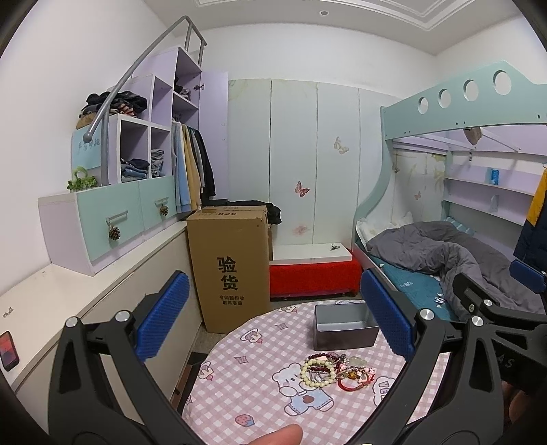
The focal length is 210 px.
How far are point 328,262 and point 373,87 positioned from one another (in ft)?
5.376

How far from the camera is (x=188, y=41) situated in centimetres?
109.4

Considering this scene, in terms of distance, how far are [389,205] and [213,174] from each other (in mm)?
1604

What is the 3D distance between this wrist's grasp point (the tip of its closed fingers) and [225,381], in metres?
0.352

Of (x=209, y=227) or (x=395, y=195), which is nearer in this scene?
(x=209, y=227)

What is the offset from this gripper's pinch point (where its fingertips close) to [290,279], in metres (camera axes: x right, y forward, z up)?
(0.116, 1.410, -0.479)

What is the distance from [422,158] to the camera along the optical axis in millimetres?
1695

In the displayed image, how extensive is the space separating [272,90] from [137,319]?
73.32 inches

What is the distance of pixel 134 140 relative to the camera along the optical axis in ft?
2.841

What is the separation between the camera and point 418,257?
1145mm

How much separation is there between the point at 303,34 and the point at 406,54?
1167 mm

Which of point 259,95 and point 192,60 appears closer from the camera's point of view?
point 192,60

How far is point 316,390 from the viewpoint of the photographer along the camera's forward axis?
0.281 meters

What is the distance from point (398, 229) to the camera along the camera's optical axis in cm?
158.4

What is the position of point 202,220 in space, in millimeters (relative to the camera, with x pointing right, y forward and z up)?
(-381, 1072, -48)

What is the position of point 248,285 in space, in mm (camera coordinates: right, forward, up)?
(-156, 1174, -432)

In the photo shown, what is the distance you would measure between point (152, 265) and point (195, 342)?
0.718m

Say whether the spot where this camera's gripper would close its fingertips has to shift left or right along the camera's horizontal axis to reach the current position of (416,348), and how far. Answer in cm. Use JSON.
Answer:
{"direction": "right", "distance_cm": 4.8}

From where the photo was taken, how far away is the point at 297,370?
0.333 metres

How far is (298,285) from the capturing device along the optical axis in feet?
5.109

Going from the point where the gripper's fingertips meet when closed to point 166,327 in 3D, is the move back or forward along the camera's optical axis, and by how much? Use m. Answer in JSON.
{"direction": "back", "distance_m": 0.054}

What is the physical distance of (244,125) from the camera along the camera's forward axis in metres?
1.647

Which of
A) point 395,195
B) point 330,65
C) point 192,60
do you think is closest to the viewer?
point 192,60

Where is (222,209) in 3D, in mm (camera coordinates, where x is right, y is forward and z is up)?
(-332, 1296, 14)

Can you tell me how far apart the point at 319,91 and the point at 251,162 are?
868 millimetres

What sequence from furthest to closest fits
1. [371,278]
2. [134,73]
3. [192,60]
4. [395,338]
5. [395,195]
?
[395,195], [192,60], [134,73], [371,278], [395,338]

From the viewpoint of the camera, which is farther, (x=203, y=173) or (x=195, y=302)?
(x=203, y=173)
